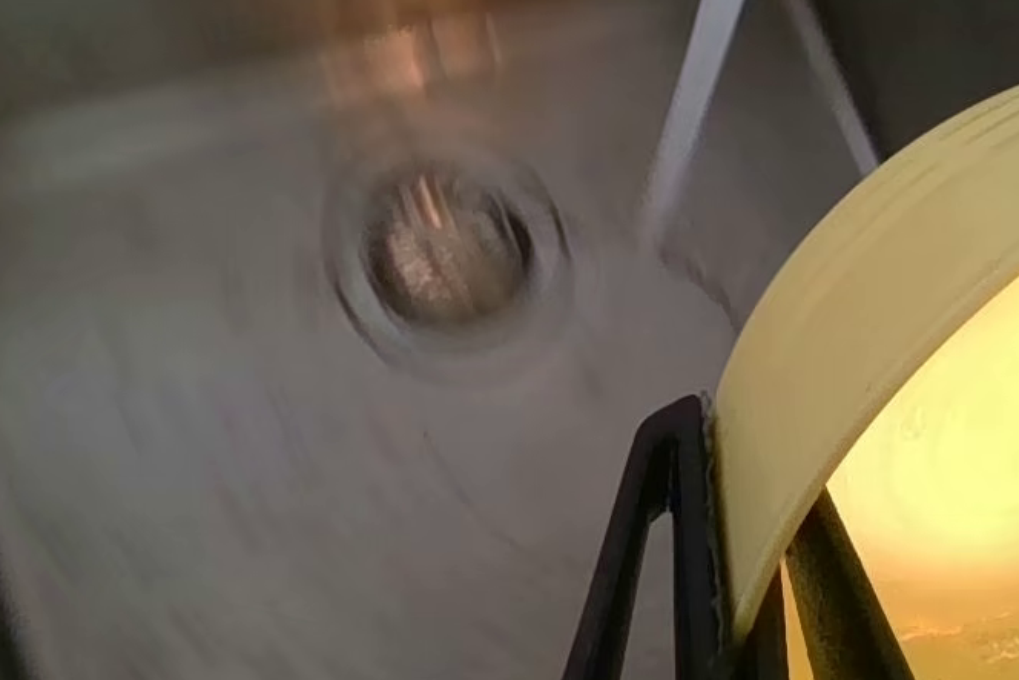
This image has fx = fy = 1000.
How wide does the drain strainer at (x=447, y=241) measure?
The drain strainer at (x=447, y=241): about 12.2 centimetres.

